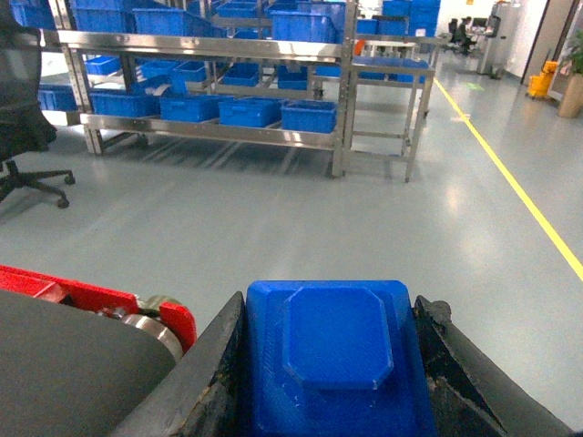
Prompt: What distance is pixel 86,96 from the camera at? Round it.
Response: It's about 271 centimetres away.

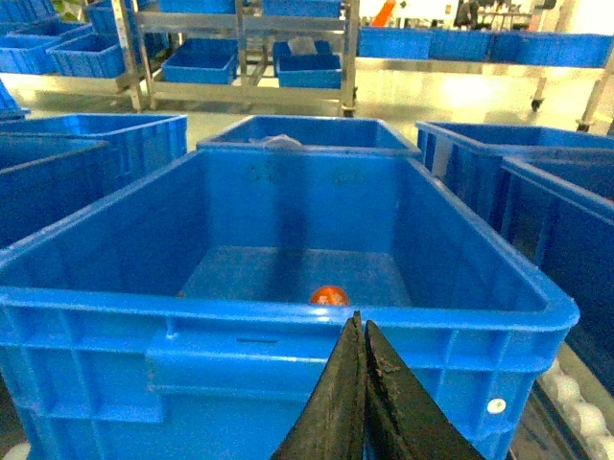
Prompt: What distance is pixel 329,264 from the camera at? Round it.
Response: It's about 58 centimetres away.

